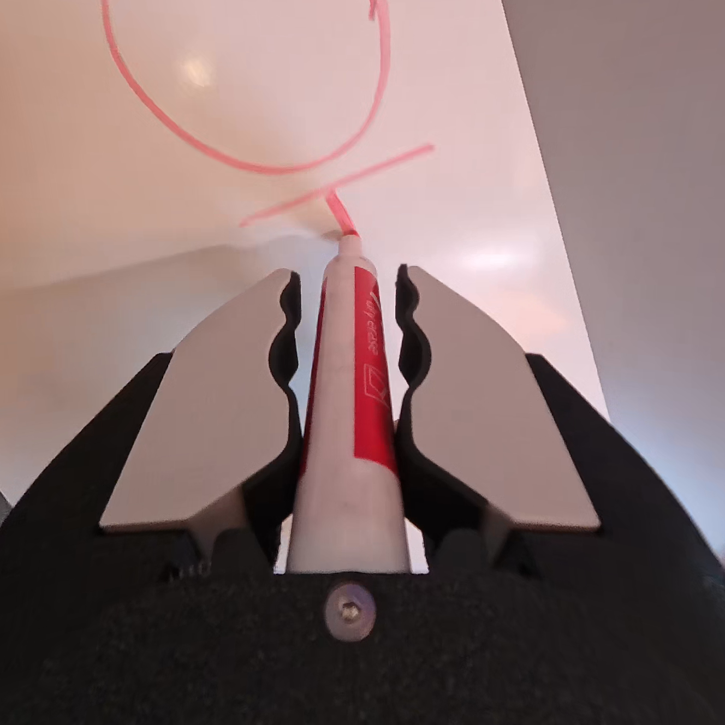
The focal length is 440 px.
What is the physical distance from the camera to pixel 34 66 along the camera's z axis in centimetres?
11.8

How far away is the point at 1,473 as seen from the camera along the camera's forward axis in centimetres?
16.1

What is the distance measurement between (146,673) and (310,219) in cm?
13.2

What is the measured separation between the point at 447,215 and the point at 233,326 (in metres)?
0.10

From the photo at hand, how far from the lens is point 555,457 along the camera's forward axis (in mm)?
75

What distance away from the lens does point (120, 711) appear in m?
0.05

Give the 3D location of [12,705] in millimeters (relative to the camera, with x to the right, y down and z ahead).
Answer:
(-34, 32, 47)

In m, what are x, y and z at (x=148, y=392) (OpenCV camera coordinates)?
(-0.041, 0.004, 0.084)

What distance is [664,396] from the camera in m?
0.21

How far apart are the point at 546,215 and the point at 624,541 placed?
13.8 centimetres

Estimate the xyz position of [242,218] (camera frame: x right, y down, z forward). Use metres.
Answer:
(-0.042, -0.052, 0.146)

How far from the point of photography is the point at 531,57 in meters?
0.15

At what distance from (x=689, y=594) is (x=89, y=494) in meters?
0.08

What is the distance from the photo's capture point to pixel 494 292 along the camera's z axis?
17.5 centimetres

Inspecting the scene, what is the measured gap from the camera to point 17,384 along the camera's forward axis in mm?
151

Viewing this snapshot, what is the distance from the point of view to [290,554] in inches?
2.70
